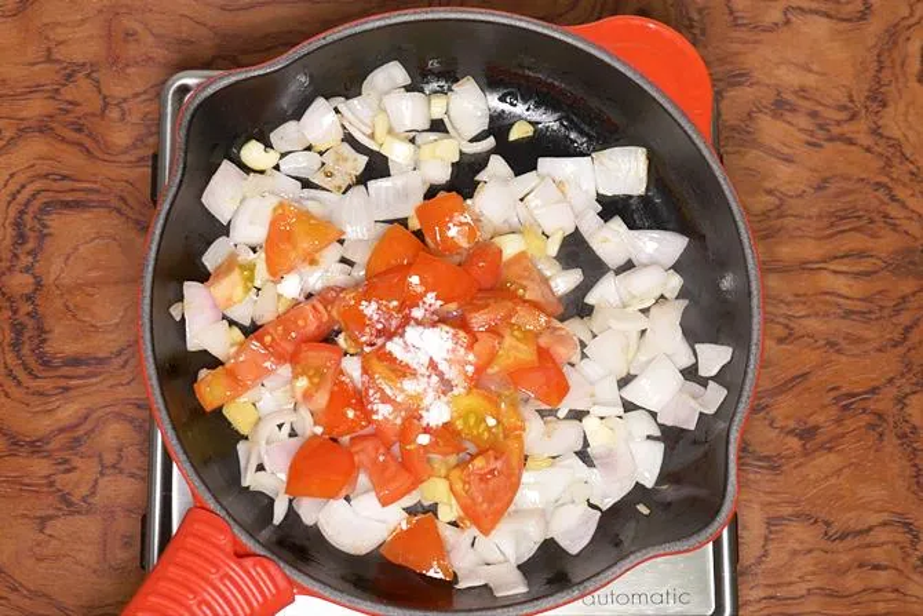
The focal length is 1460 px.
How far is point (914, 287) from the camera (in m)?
0.646
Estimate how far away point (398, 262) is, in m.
0.612
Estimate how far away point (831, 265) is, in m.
0.645
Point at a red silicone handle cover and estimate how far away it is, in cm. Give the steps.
Position in the image: (659, 61)
Edge pixels: (601, 19), (712, 104)
Apparent size = √((712 - 601)² + (104 - 19)²) = 140 px
True size ≈ 5.8 cm
Depth = focal length × true size / apparent size = 1460 × 5.8 / 140 = 60.5 cm
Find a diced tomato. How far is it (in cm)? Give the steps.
Position in the image: (488, 483)
Edge pixels: (470, 520), (515, 434)
Apparent size = √((515 - 470)² + (520 - 434)²) = 97 px
True size ≈ 4.0 cm
Depth = focal length × true size / apparent size = 1460 × 4.0 / 97 = 60.2 cm
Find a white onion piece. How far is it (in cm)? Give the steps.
Position in the image: (350, 528)
Edge pixels: (320, 514), (383, 542)
Apparent size = √((383 - 320)² + (542 - 514)²) = 69 px
True size ≈ 2.9 cm
Depth = focal length × true size / apparent size = 1460 × 2.9 / 69 = 61.4 cm
